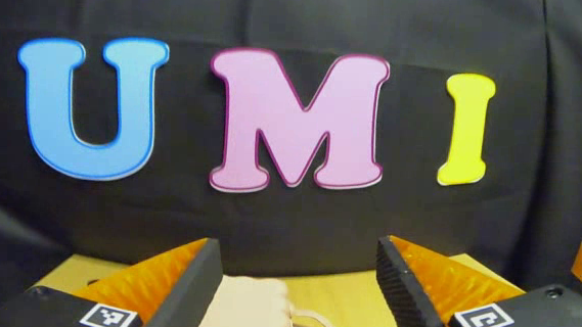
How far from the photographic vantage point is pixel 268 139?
63.6cm

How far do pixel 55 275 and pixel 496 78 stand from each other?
51.13 inches

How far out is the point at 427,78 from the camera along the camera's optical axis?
65.6 cm

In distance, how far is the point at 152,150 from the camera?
61.6 cm

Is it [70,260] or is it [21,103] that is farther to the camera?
[70,260]

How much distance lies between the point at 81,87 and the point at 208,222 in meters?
0.417

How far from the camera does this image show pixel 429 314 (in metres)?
0.084

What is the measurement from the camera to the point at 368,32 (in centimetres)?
60.7

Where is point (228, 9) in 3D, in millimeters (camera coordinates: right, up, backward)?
(-123, 327, -549)

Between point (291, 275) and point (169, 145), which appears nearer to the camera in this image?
point (169, 145)

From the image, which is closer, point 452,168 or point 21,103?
point 21,103

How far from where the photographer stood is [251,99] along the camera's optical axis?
604mm

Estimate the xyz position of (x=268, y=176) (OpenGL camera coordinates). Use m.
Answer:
(-0.045, -0.031, -0.666)

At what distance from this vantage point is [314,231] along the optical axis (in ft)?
2.418

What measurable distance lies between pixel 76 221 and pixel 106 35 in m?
0.513

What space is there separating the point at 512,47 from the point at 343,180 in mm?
607

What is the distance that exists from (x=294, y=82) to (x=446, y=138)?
38.8 cm

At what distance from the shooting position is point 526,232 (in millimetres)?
847

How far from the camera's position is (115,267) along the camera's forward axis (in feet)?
2.550

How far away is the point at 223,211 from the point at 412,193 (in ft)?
1.412

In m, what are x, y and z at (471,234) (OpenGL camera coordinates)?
(0.503, -0.258, -0.824)
